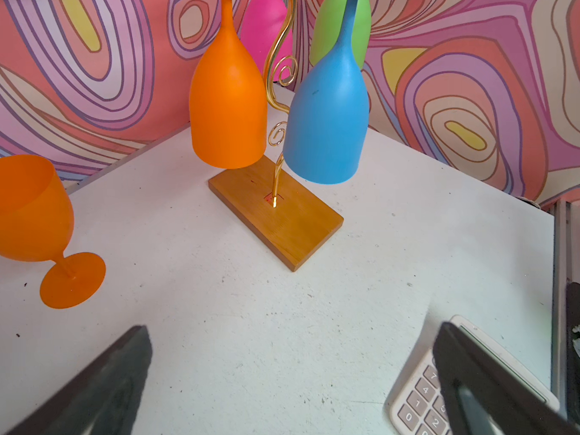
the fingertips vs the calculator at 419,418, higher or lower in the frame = higher
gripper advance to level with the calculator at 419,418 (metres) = 0.103
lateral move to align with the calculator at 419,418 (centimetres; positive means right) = 14.2
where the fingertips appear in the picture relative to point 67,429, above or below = above
